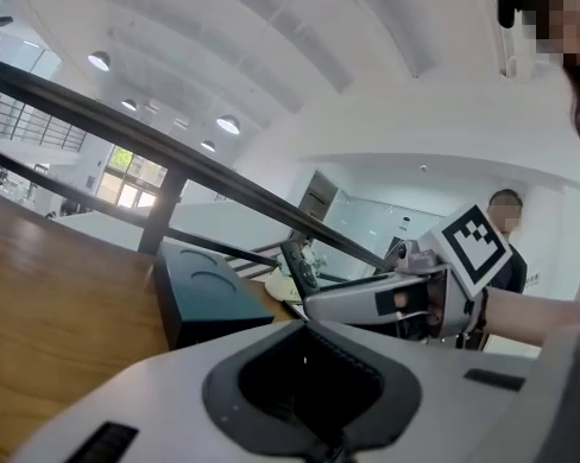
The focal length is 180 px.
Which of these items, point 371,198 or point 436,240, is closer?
point 436,240

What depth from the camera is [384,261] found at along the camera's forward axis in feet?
4.073

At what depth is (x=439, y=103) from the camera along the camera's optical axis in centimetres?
133.5

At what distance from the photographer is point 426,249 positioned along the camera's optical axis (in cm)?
14.1

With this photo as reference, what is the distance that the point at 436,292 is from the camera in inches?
4.65

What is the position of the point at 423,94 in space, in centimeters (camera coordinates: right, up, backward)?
(155.5, 164.6, -150.2)

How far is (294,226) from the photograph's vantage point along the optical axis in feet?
2.274

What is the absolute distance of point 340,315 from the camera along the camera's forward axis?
0.454 ft

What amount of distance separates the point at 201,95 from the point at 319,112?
3025 millimetres

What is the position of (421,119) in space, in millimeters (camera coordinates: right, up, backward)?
(1388, 1219, -1468)

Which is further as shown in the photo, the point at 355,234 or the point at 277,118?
the point at 277,118

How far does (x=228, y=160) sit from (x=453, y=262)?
605.8cm

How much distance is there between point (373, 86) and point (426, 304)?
3311 mm

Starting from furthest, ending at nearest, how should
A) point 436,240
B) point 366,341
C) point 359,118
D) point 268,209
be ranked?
1. point 359,118
2. point 268,209
3. point 436,240
4. point 366,341

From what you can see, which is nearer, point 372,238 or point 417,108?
point 417,108

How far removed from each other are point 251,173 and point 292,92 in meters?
2.112

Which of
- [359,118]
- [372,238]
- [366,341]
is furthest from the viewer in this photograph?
[372,238]

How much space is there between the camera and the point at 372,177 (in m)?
3.484

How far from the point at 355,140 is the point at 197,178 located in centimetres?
223.5

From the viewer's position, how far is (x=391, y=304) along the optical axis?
12.7cm

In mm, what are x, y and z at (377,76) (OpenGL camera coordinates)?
(1318, 2424, -2097)

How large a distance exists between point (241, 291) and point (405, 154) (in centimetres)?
198.8

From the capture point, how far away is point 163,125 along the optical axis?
394.0cm
